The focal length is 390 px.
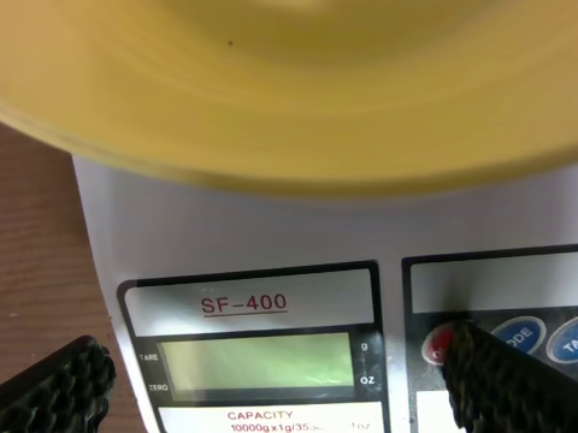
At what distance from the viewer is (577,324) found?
3.68 inches

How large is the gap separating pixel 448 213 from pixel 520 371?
3.4cm

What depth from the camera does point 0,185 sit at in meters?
0.125

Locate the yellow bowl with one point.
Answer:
(284, 84)

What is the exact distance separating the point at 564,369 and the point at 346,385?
0.053m

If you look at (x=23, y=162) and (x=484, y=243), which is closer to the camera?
(x=484, y=243)

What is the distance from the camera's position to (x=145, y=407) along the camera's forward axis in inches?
4.48

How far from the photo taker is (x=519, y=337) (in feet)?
0.315

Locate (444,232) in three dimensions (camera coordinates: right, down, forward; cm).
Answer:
(3.5, 0.4, 9.0)

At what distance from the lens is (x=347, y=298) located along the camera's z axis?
97mm

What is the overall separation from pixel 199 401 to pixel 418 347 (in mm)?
63

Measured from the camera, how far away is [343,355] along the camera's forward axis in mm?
102

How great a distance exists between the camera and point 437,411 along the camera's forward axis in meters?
0.105

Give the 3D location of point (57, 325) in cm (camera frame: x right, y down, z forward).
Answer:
(-8.1, 3.8, 13.2)

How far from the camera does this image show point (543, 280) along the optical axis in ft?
0.299

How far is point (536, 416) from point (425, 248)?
0.038 metres

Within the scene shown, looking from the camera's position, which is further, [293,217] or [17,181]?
[17,181]
